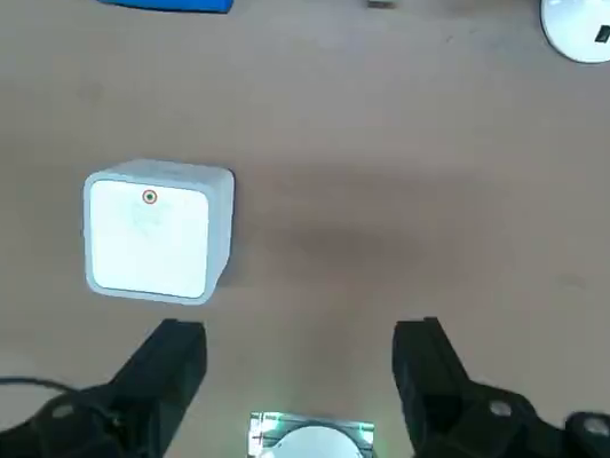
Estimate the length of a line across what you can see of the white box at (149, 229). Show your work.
Actual span: about 17.1 cm
Endpoints: (84, 223), (230, 238)
Span in pixels = sqrt((230 - 84)^2 + (238 - 223)^2) = 147 px
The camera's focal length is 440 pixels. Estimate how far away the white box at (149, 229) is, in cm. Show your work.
Depth = focal length * actual span / span in pixels = 440 * 17.1 / 147 = 51.2 cm
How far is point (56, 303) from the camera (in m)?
0.657
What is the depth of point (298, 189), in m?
0.609
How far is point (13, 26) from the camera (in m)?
0.559
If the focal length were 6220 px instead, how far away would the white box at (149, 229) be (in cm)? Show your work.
Depth = focal length * actual span / span in pixels = 6220 * 17.1 / 147 = 723.6 cm
